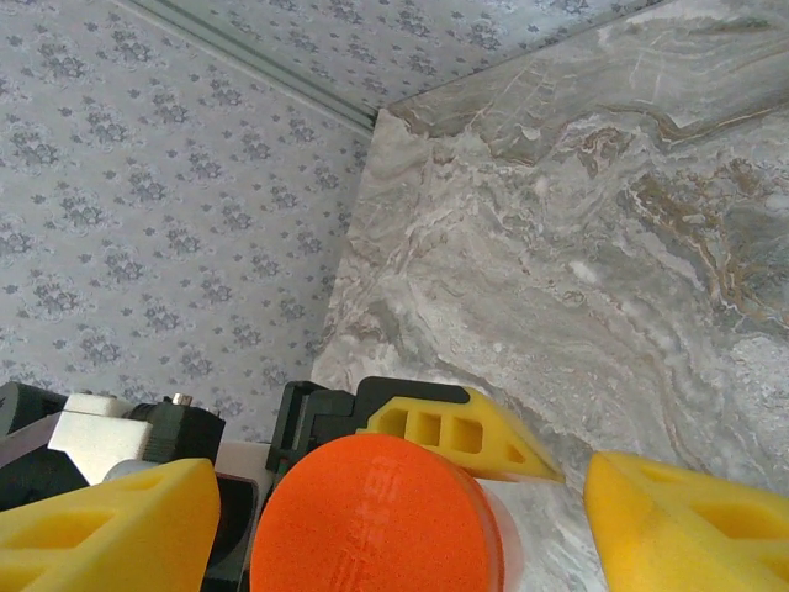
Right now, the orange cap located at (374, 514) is 0.9 centimetres from the gripper tips.
